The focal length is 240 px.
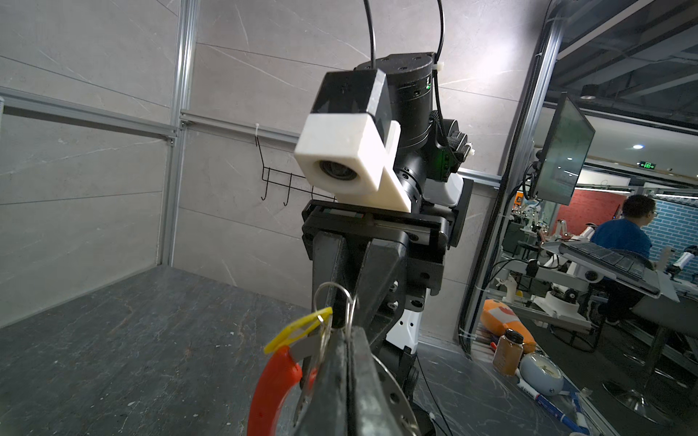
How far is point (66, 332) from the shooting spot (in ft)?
1.637

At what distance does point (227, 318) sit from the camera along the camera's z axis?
641 millimetres

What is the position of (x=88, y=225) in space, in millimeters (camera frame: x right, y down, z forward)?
(-662, 47, 619)

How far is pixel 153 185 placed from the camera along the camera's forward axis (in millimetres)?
776

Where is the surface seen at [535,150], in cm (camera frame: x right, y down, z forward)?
(50.0, -14.0, 65.4)

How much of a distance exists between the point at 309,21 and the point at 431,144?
70.5 centimetres

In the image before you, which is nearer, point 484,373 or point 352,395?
point 352,395

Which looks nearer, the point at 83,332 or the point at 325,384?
the point at 325,384

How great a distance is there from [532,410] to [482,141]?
24.64 inches

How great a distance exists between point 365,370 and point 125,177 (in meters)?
0.891

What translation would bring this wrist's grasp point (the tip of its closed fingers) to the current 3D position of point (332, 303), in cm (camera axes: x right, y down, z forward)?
(-0.8, -0.2, 3.9)

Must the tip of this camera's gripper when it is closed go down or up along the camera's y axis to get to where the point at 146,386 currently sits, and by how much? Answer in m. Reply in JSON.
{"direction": "down", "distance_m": 0.247}

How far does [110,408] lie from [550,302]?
1439 millimetres

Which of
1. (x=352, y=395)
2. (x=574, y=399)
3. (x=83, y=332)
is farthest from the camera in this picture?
(x=574, y=399)

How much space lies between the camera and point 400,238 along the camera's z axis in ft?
0.470

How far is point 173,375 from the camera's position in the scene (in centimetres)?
46.0

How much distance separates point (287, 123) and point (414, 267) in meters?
0.714

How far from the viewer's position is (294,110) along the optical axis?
0.764 metres

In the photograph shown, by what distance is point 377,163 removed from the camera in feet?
0.345

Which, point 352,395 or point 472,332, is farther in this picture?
point 472,332

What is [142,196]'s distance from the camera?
74.6 centimetres

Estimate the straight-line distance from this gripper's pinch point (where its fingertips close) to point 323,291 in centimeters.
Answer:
4.4

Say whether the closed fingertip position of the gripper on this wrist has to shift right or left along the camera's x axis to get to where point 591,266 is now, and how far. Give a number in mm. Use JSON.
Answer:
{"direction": "right", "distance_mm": 470}

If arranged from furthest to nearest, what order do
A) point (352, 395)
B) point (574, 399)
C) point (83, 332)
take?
point (574, 399), point (83, 332), point (352, 395)

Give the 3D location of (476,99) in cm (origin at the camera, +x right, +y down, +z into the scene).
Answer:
(35.7, -28.1, 68.2)

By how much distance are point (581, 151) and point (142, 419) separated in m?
1.074

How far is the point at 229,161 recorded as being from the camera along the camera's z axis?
0.809m
